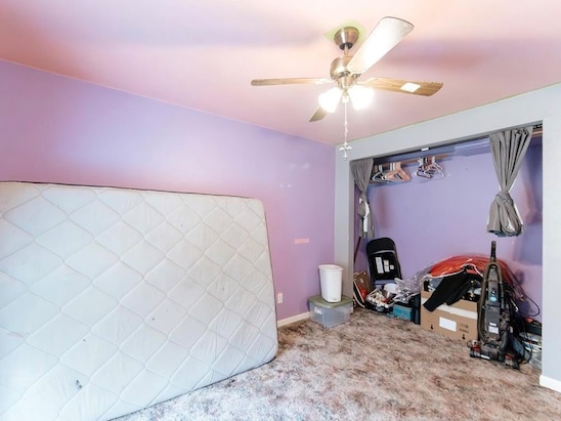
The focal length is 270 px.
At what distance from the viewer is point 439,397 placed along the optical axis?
204 centimetres

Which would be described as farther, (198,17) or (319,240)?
(319,240)

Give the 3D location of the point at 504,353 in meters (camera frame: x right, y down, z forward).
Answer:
(2.03, 1.31, 2.58)

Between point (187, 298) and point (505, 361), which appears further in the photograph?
point (505, 361)

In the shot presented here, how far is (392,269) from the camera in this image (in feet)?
13.7

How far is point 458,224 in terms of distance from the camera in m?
3.64

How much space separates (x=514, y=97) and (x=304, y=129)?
6.15 ft

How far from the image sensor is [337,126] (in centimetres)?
310

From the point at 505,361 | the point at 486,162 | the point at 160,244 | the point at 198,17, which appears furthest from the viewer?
the point at 486,162

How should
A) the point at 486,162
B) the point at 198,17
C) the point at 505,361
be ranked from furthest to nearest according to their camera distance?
1. the point at 486,162
2. the point at 505,361
3. the point at 198,17

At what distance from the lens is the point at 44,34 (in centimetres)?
146

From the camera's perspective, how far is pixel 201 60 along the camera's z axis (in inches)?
69.1

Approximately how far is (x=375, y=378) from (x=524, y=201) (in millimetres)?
2552

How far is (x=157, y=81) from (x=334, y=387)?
2.75 meters

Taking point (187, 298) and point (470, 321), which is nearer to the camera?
point (187, 298)

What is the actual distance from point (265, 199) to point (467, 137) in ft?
6.95

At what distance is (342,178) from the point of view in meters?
3.81

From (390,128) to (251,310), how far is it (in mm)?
2560

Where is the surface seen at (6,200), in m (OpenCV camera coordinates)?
(-1.62, -0.06, 1.47)

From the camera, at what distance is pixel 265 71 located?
188 cm

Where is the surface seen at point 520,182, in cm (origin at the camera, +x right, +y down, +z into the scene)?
(264, -31, 314)

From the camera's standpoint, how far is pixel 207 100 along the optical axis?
7.74 ft

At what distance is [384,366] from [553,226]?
1755mm
